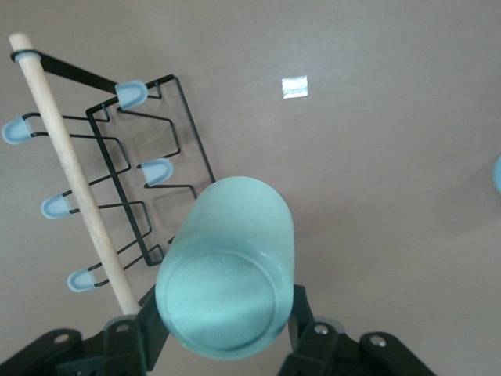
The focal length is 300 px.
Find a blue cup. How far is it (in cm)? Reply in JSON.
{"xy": [225, 286], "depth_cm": 11.5}
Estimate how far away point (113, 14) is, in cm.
38.6
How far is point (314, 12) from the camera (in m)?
0.36
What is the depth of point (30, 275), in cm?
45.2
